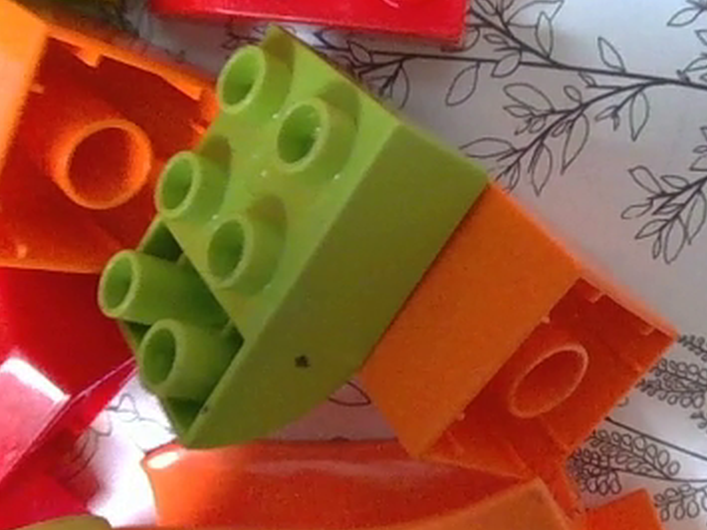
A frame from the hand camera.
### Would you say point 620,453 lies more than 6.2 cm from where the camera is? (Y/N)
Y

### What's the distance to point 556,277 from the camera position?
8.8 cm

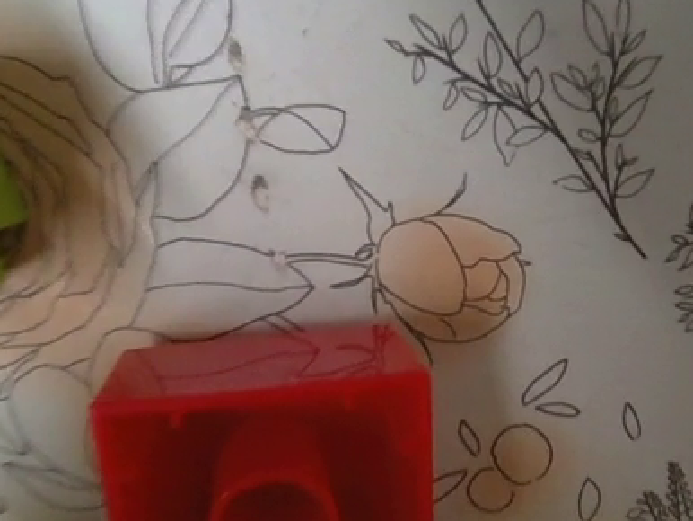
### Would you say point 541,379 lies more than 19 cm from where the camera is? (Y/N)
N

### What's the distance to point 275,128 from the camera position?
8.2 cm

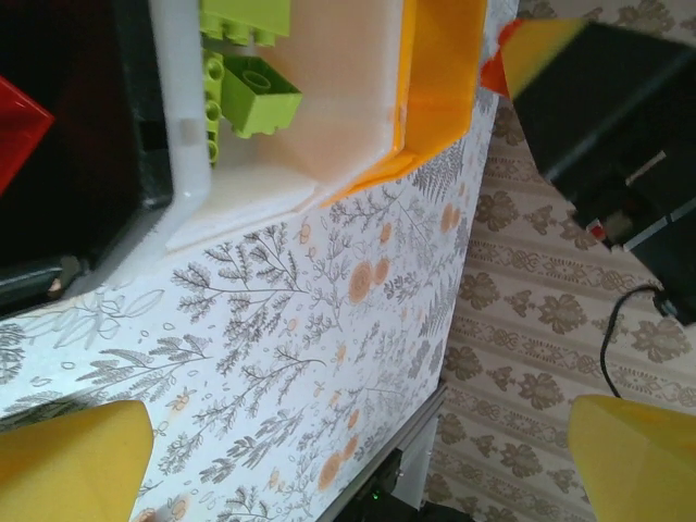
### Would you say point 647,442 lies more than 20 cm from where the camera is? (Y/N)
N

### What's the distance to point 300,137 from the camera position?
21.6 cm

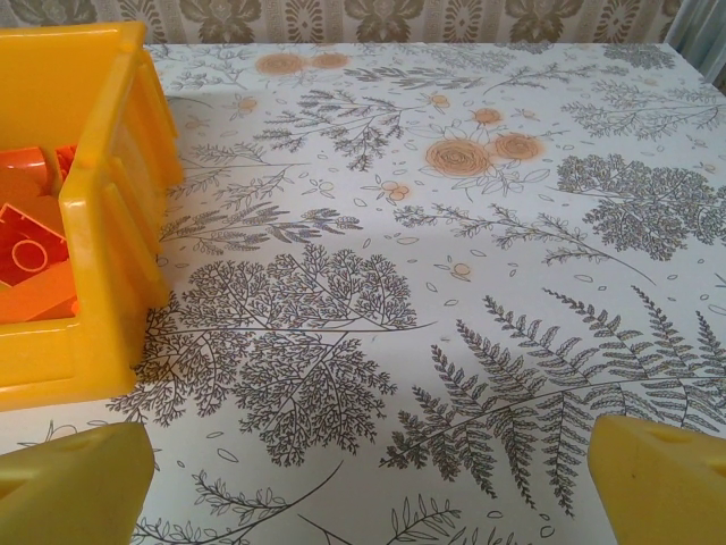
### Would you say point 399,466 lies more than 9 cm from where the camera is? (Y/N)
Y

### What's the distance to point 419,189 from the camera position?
25.6 cm

